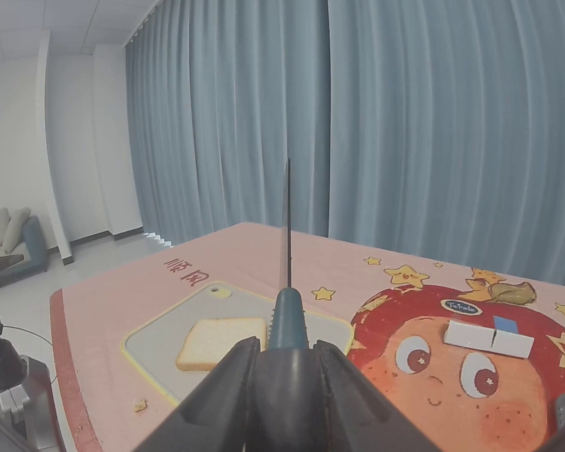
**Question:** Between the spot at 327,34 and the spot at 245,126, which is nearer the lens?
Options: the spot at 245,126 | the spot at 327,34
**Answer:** the spot at 327,34

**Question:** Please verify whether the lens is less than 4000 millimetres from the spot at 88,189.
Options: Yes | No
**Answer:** Yes

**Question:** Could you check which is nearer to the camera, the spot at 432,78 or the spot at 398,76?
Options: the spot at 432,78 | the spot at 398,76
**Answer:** the spot at 432,78

